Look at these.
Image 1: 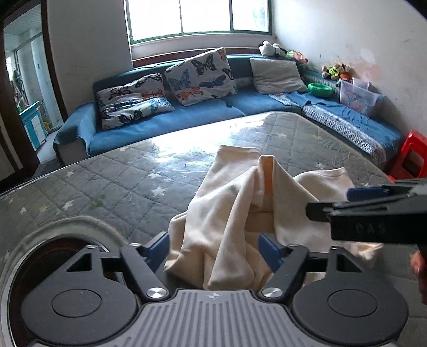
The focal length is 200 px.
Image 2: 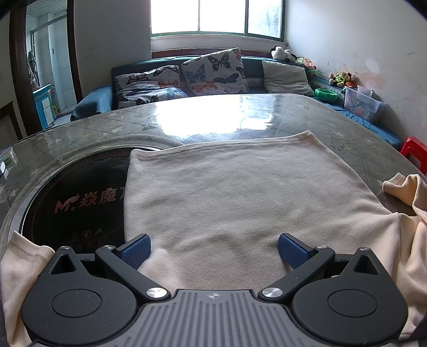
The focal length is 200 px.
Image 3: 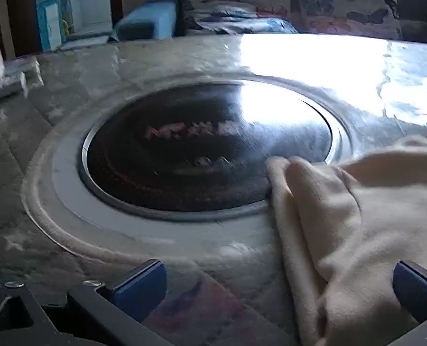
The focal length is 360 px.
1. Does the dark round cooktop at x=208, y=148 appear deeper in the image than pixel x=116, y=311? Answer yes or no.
Yes
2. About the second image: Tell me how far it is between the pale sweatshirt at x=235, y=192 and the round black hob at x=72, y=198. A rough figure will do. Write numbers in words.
Twenty centimetres
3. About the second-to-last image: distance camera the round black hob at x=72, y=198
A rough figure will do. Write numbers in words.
Twenty centimetres
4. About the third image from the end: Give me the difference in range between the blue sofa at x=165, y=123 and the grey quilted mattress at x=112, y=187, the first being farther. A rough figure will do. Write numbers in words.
Ninety-eight centimetres
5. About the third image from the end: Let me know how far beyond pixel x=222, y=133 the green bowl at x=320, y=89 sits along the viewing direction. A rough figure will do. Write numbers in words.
One hundred thirteen centimetres
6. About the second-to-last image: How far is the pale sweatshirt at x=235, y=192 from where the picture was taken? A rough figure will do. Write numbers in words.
Twenty centimetres
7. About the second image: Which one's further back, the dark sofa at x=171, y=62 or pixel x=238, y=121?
The dark sofa at x=171, y=62
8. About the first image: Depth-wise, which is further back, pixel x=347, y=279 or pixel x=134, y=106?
Pixel x=134, y=106
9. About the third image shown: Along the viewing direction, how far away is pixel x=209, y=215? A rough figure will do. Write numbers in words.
Twenty-three centimetres
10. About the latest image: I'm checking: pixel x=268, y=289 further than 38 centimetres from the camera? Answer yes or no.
No
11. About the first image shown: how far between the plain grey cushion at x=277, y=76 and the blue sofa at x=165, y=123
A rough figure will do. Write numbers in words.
One hundred thirty centimetres
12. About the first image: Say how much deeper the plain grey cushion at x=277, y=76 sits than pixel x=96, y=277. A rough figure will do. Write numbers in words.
One hundred sixty-nine centimetres
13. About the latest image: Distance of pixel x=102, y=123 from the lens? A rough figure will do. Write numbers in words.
Thirty-five centimetres
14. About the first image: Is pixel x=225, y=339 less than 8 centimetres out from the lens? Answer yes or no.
Yes
